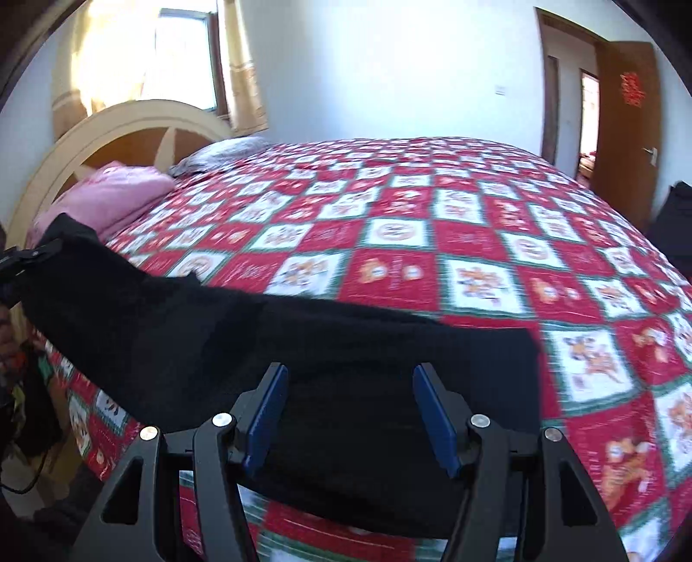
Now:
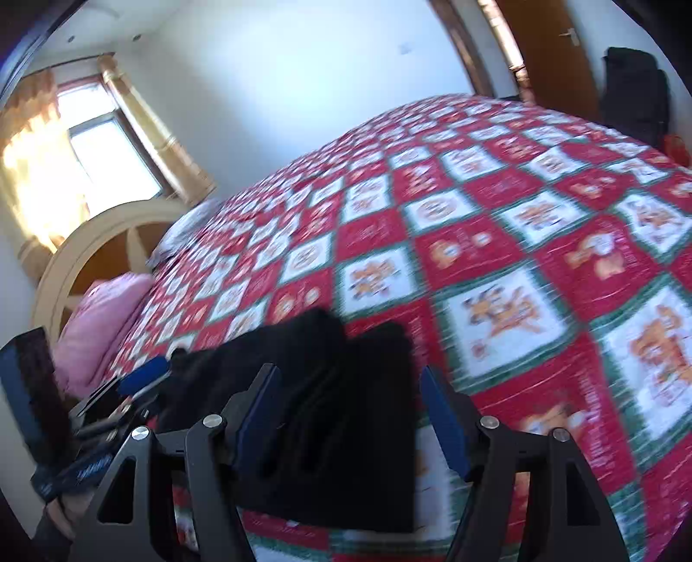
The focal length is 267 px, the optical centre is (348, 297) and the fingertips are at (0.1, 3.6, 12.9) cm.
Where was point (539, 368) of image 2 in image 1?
[617, 408]
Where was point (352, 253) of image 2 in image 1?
[456, 251]
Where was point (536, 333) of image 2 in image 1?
[616, 382]
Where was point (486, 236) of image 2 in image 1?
[575, 293]
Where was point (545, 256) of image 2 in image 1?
[619, 329]
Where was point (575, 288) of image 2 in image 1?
[639, 360]
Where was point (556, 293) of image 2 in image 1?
[627, 359]
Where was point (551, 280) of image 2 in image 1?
[623, 348]
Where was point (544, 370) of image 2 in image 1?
[621, 410]
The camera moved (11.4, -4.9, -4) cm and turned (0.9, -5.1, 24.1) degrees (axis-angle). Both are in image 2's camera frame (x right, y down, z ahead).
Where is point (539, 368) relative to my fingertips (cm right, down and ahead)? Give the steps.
In image 1: (617, 408)
Lens distortion: too large to triangulate
Depth ≈ 12.7 cm
Right of the camera ≈ 11.5 cm
Down from the camera ≈ 4.3 cm
Offset = (right, down, depth) − fingertips = (11.5, 4.3, 12.7) − (0.1, 3.6, 12.9) = (11.4, 0.7, -0.2) cm
Between the fingers? no
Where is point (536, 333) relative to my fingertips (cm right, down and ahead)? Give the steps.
In image 1: (616, 382)
Lens distortion: too large to triangulate
Depth ≈ 14.2 cm
Right of the camera ≈ 12.3 cm
Down from the camera ≈ 2.3 cm
Offset = (right, down, depth) − fingertips = (12.3, 2.3, 14.2) − (0.1, 3.6, 12.9) = (12.2, -1.3, 1.3) cm
Between the fingers? no
